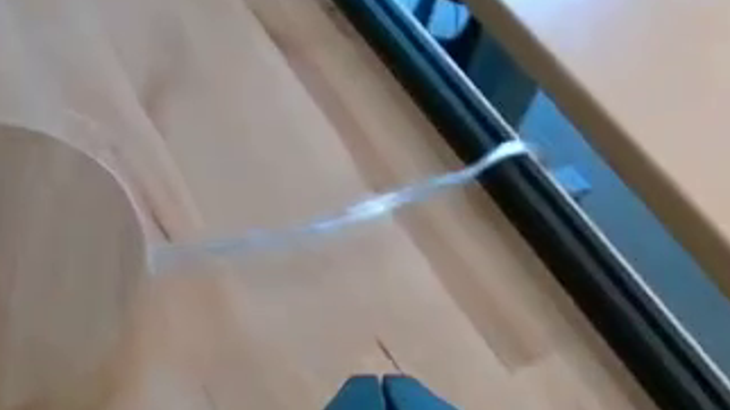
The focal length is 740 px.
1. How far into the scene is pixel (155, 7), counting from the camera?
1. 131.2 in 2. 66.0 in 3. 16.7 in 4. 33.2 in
3.
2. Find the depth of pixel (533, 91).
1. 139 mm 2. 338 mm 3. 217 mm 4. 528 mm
4.
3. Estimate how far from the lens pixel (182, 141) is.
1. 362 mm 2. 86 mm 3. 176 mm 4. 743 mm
1.
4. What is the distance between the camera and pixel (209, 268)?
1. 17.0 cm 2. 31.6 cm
2.
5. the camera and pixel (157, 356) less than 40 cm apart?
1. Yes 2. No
1.
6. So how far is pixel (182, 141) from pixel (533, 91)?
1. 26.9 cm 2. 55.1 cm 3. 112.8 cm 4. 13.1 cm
1.
